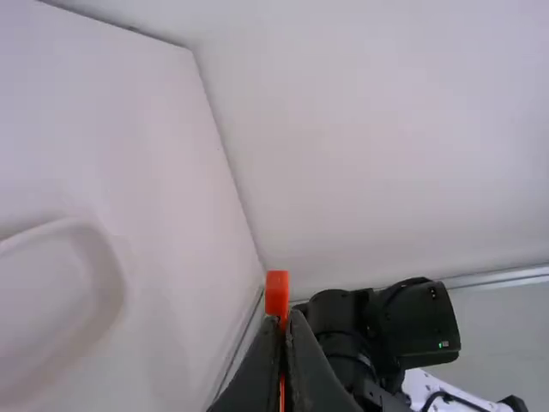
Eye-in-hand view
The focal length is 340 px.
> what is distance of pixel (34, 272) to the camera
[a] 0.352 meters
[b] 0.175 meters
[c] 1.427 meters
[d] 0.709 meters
[a]
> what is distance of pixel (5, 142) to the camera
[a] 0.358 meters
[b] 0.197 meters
[a]
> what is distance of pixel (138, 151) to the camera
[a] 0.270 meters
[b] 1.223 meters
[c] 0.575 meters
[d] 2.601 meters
[c]
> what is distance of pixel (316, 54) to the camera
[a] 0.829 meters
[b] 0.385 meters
[a]
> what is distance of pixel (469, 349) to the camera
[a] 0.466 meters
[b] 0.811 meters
[b]
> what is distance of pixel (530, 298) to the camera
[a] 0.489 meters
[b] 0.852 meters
[b]
